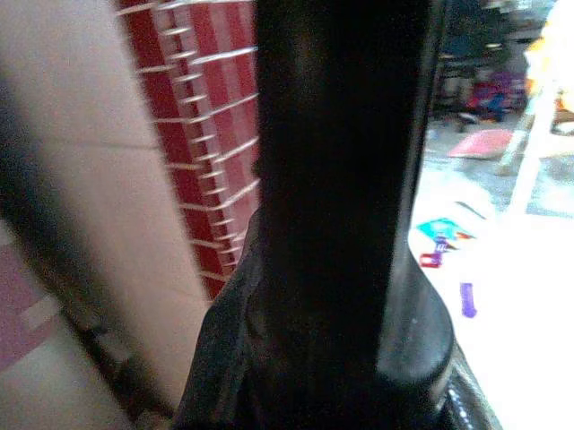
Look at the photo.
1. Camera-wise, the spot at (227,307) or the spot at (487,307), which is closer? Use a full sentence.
Between the spot at (227,307) and the spot at (487,307), the one that comes first in depth is the spot at (227,307).
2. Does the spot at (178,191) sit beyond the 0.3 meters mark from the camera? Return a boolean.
True
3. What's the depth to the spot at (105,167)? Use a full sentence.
In camera coordinates, the spot at (105,167) has a depth of 0.510 meters.
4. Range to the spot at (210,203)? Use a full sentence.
The depth of the spot at (210,203) is 0.421 meters.
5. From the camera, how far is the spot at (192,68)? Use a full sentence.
Measured from the camera, the spot at (192,68) is 0.363 meters away.
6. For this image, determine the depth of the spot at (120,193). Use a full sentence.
The spot at (120,193) has a depth from the camera of 0.523 meters.
